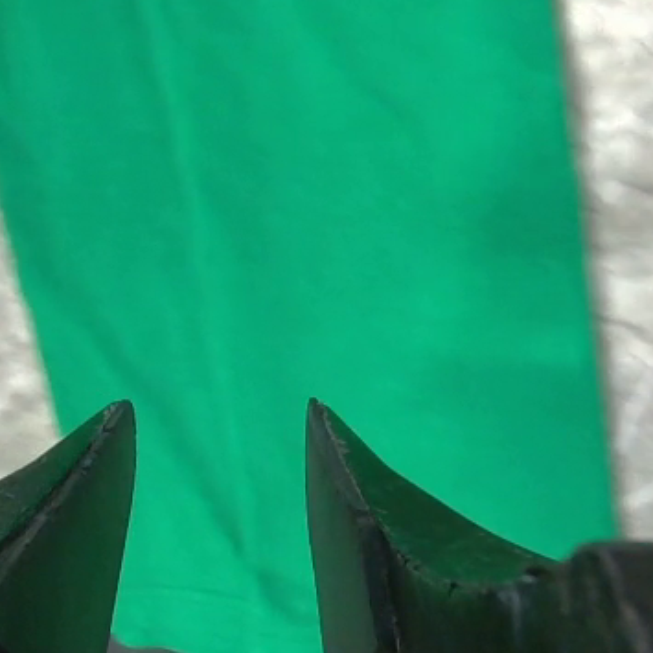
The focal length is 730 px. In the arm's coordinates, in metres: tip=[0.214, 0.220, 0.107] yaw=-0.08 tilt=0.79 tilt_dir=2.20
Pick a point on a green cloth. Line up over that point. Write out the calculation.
Green cloth: at (274, 124)
Going straight down, the gripper lands at: (401, 313)
Offset right in the image ≈ -0.047 m
Offset up in the image ≈ 0.056 m
Image right, in the arm's axes = (cos(yaw), sin(yaw)) = (cos(-0.08), sin(-0.08)) = (0.997, -0.080)
Image up, in the arm's axes = (-sin(yaw), cos(yaw)) = (0.080, 0.997)
Move = offset right × image right + offset up × image up = -0.047 × (0.997, -0.080) + 0.056 × (0.080, 0.997) = (-0.042, 0.060) m
Goal = tip + move = (0.214, 0.220) + (-0.042, 0.060) = (0.172, 0.280) m
Distance to move = √((-0.042)² + 0.060²) = 0.073 m
Already lined up (within 0.02 m)? 0.073 ≥ 0.02, so no
